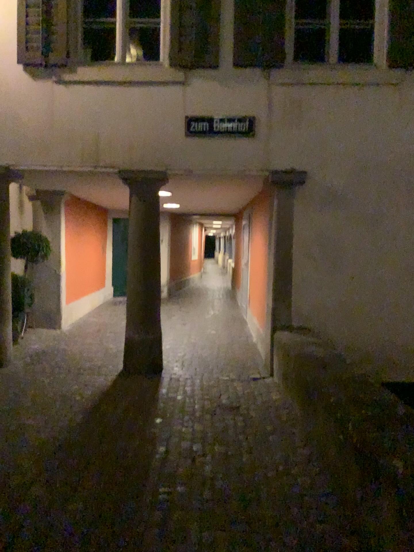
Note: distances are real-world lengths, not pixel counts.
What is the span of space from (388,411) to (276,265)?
258cm

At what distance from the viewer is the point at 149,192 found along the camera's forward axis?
4961 mm

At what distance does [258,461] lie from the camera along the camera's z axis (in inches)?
127

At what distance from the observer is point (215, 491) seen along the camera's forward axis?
2824 mm

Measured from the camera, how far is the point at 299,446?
3422 mm

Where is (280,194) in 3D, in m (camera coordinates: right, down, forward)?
(0.80, -0.82, 4.92)

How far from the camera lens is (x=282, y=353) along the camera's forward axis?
15.3ft

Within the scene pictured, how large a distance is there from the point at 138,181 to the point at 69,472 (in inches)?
119

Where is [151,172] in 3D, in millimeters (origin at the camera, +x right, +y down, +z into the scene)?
(-597, -1054, 4926)

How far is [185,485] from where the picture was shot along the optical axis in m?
2.88

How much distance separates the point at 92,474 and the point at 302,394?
5.32 feet

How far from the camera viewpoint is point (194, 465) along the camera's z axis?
3.13 meters

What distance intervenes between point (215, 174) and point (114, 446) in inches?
117

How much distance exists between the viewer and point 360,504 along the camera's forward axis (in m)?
2.44

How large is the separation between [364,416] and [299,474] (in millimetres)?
755

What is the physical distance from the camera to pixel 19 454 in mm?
3150

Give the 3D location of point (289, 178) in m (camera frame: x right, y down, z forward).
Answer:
(0.89, -0.98, 4.91)
